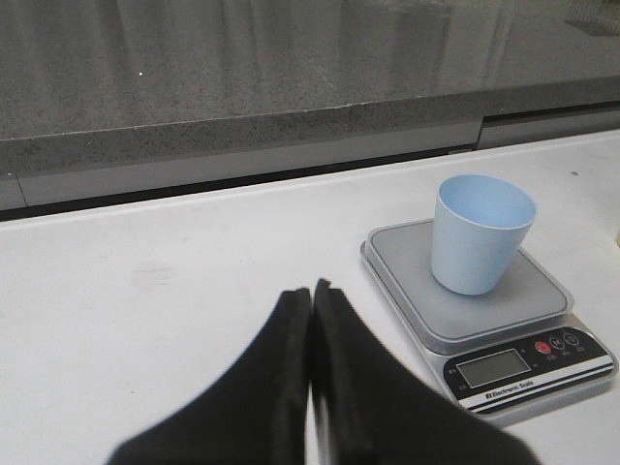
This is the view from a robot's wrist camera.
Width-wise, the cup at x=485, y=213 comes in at 66 mm.
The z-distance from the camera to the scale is 380 mm.
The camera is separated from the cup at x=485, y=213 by 419 mm.
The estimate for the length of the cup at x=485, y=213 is 102 mm.
